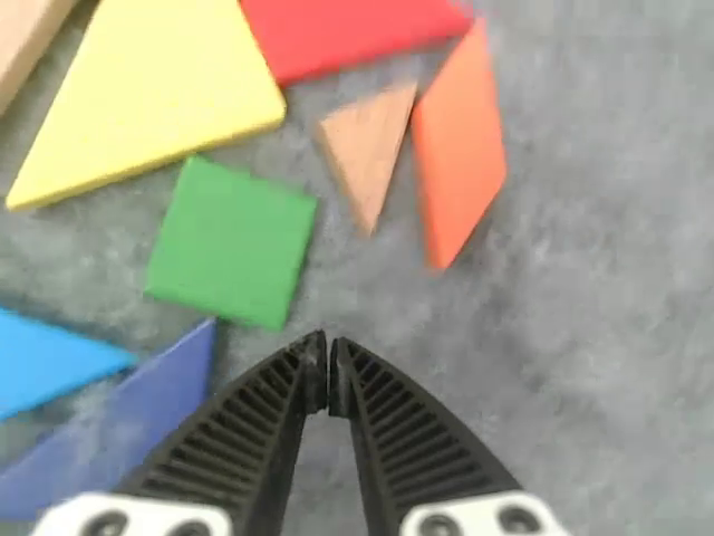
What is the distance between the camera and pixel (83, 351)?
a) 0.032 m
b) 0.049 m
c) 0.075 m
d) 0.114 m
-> d
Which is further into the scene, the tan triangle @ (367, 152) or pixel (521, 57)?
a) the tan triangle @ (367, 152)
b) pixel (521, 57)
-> b
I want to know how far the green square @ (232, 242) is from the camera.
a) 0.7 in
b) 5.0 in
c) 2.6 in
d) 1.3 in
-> b
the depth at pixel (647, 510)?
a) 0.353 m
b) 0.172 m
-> b
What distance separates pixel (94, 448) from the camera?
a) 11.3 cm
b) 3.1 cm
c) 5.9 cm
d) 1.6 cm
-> a
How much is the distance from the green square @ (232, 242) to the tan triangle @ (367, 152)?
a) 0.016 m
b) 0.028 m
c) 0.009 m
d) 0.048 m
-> d
